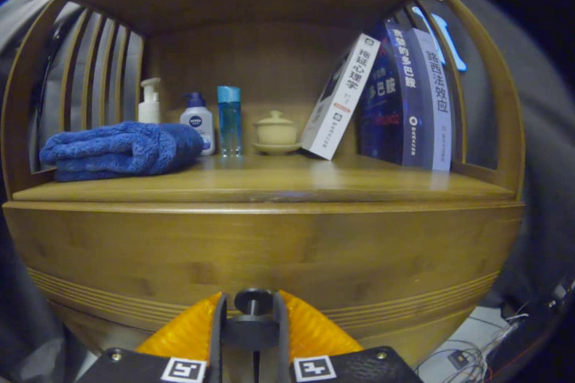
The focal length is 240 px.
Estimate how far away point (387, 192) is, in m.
0.137
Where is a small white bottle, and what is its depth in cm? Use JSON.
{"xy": [197, 116], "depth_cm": 38.3}
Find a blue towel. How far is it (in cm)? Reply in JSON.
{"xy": [129, 148], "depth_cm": 19.6}
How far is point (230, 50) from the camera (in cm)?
39.9
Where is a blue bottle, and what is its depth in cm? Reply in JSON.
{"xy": [229, 94], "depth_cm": 35.0}
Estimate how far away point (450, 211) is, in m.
0.121
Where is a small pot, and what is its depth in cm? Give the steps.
Position in the image: (274, 128)
Edge pixels: (255, 127), (296, 127)
Size in pixels = 296 − 255 = 41 px
True size ≈ 6.5 cm
Distance from the camera = focal length × true size / size in pixels = 240 × 6.5 / 41 = 38.0 cm
